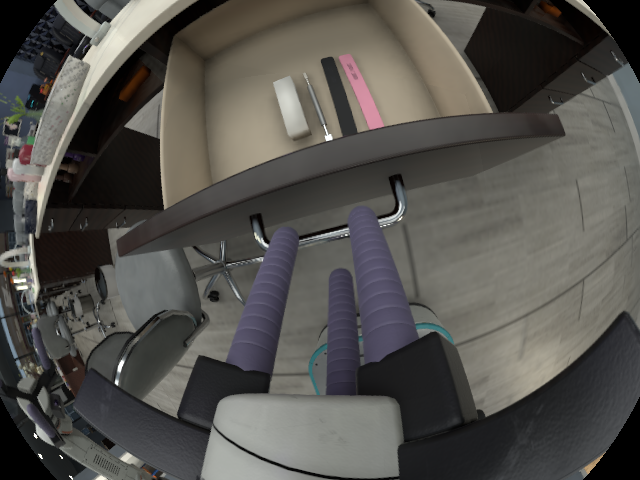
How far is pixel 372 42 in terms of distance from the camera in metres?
0.226

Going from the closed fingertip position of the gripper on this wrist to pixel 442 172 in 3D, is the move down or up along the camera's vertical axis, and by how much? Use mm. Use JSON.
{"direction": "up", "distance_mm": 62}

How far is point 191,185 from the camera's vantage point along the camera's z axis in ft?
0.788

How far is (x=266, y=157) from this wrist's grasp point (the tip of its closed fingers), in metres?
0.188

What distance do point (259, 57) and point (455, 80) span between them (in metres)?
0.303

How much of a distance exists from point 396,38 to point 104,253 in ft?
7.038

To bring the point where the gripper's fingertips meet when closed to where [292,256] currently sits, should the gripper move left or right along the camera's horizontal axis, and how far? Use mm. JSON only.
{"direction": "left", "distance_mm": 21}

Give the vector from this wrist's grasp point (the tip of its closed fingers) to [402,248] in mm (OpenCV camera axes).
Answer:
(316, 32, 656)

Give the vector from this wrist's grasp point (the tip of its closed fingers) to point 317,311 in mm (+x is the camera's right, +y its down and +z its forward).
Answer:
(-17, 304, 740)

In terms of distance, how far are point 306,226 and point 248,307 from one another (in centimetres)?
79.0

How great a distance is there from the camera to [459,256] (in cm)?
75.2

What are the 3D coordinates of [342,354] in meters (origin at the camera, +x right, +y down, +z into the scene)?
(0.011, 0.054, 0.091)

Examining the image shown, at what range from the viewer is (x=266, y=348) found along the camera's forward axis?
0.213 ft

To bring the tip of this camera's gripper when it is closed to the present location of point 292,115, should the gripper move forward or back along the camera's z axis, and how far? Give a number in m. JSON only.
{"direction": "forward", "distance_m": 0.093}

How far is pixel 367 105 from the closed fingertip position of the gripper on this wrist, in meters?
0.206

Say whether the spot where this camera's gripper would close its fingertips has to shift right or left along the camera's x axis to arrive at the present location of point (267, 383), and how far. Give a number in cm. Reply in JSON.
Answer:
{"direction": "left", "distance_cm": 2.2}

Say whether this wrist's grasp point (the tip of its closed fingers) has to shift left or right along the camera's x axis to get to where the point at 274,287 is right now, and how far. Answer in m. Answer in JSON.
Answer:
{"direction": "left", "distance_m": 0.025}

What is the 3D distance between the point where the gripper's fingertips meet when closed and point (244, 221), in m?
0.086

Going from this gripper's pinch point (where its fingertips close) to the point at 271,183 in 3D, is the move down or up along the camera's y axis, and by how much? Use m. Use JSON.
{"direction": "up", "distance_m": 0.030}

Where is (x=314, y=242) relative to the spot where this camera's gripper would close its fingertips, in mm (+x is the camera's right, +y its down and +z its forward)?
(-10, 1, 11)
